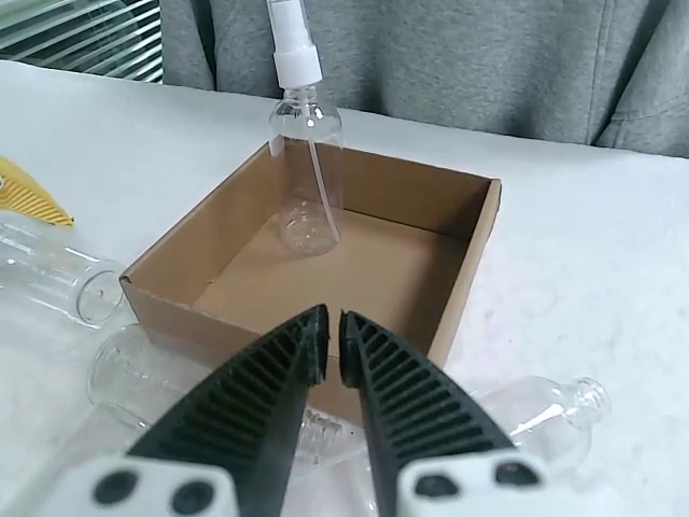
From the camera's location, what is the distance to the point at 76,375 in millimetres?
245

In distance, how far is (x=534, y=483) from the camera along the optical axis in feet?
0.239

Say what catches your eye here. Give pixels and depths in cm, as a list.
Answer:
- cardboard box [227, 275]: 29.5 cm

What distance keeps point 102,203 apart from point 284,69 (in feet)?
0.644

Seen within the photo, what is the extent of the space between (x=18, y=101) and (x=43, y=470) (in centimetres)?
42.2

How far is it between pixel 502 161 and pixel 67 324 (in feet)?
1.063

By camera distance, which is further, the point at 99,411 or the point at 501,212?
the point at 501,212

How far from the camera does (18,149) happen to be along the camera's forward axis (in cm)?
41.5

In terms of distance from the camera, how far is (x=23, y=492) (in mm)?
201

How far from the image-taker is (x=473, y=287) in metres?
0.289

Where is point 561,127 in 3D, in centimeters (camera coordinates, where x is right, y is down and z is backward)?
(16.6, -10.6, -39.3)

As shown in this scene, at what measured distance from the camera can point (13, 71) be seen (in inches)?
21.36

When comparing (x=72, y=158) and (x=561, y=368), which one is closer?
(x=561, y=368)

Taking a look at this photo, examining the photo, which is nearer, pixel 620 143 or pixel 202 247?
pixel 202 247

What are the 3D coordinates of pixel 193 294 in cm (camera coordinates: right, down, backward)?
(-9.2, 2.0, -27.5)

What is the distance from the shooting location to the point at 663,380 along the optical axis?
0.800 ft

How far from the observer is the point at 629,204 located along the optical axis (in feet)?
1.143

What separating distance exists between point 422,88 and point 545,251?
0.182 metres
